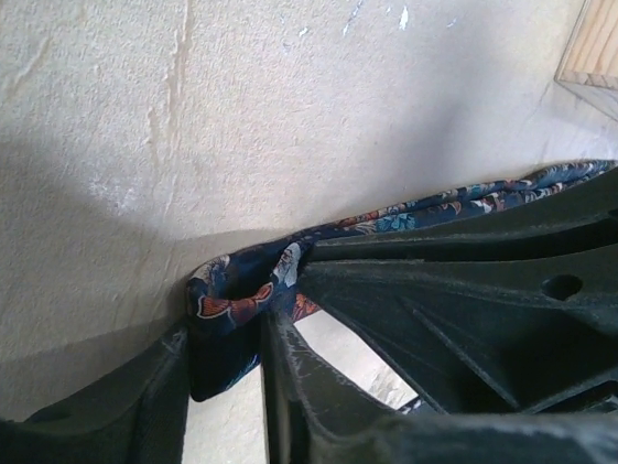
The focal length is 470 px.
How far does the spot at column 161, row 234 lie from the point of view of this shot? 12.6 cm
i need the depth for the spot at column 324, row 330 21.9 cm
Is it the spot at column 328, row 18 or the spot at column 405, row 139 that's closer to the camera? the spot at column 328, row 18
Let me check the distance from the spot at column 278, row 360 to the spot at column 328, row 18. 10.3 cm
